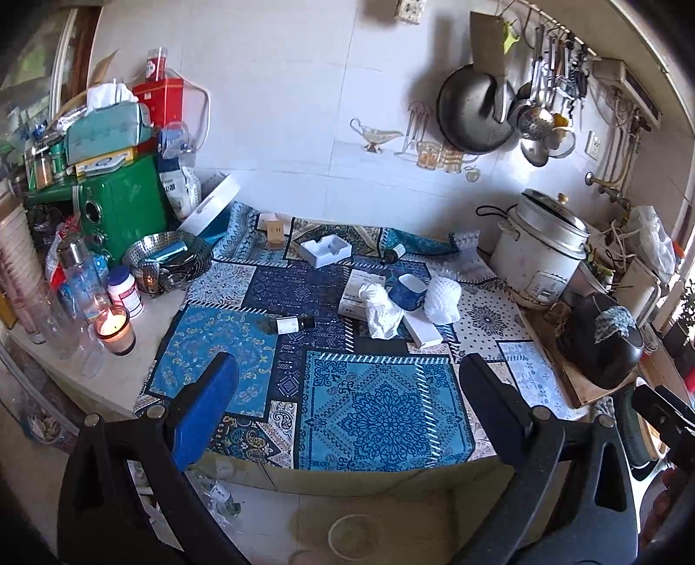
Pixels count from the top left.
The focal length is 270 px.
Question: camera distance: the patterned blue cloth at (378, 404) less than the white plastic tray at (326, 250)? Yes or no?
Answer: Yes

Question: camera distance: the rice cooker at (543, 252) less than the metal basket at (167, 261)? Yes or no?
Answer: No

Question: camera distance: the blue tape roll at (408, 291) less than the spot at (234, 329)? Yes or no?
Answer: No

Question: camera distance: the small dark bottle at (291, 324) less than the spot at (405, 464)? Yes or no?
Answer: No

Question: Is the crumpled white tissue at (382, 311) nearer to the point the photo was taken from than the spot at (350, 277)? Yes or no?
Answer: Yes

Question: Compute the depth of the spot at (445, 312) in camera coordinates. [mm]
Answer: 461

